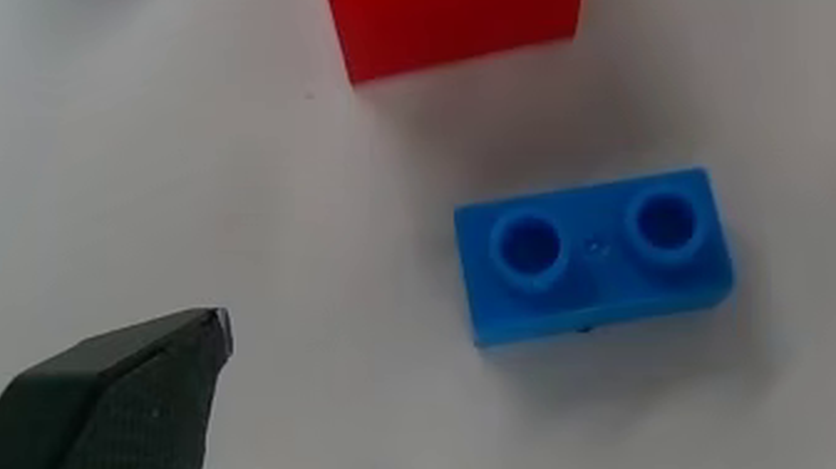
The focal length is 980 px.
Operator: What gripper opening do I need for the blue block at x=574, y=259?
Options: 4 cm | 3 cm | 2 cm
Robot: 2 cm
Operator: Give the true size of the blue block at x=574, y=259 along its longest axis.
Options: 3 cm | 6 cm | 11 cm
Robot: 3 cm
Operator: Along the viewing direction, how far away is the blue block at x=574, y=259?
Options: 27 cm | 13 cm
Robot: 13 cm
